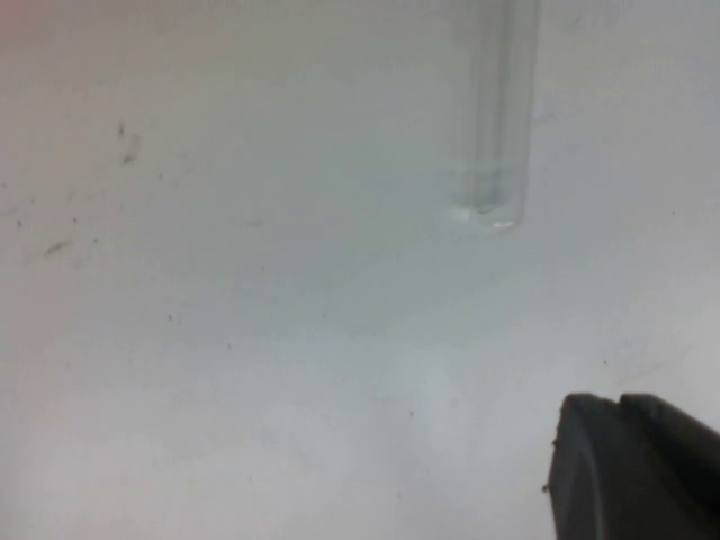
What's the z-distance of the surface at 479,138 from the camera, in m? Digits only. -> 0.183
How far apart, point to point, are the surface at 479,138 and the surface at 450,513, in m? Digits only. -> 0.116
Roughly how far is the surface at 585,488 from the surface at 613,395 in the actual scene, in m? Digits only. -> 0.123
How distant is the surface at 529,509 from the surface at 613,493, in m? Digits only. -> 0.151
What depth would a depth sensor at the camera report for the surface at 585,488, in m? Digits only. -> 0.099
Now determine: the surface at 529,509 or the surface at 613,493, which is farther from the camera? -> surface at 529,509
